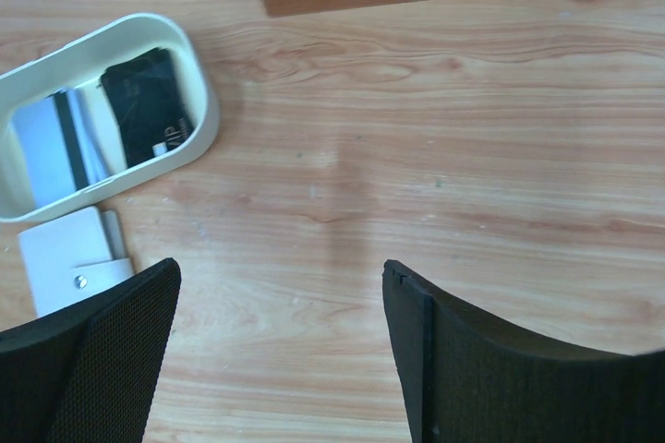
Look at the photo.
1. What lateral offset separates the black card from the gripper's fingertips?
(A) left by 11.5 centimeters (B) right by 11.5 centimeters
A
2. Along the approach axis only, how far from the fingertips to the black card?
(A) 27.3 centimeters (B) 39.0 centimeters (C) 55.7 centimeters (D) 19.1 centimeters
D
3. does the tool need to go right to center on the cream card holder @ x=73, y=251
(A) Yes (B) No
B
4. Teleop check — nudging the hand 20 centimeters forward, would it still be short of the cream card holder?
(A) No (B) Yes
A
